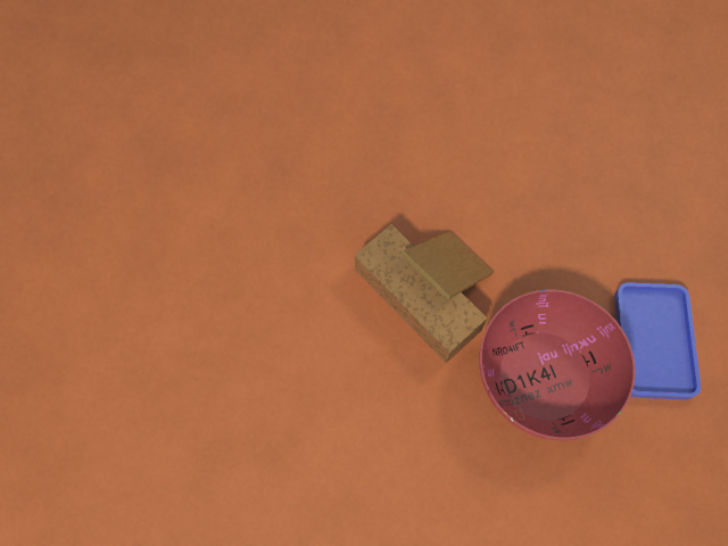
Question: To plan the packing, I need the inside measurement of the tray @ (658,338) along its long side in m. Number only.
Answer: 0.10

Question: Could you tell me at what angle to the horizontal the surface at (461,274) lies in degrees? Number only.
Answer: 38

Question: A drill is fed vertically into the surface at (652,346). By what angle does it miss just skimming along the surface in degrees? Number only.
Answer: 90

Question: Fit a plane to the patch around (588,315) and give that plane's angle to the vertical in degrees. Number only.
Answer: 17

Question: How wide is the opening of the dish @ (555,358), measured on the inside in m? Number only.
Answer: 0.12

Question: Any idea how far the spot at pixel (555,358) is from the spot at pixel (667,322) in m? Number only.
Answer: 0.11

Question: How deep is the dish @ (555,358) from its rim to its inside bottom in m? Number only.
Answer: 0.05

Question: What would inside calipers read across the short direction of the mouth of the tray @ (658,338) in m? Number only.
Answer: 0.06

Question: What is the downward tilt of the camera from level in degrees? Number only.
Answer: 68

